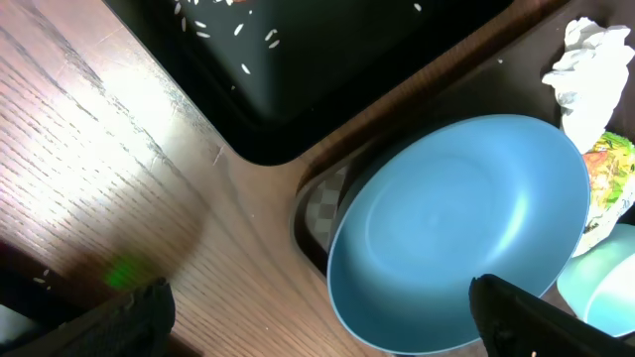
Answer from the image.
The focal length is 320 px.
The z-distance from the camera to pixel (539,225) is 265 mm.
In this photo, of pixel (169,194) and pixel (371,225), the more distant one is pixel (371,225).
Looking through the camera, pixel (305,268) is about 268 mm away.
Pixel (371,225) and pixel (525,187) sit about 130 mm from each other.
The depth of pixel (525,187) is 260 mm.
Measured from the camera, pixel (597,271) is 285 mm away.
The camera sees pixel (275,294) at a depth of 273 mm.
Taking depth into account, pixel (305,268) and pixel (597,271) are 262 mm apart.
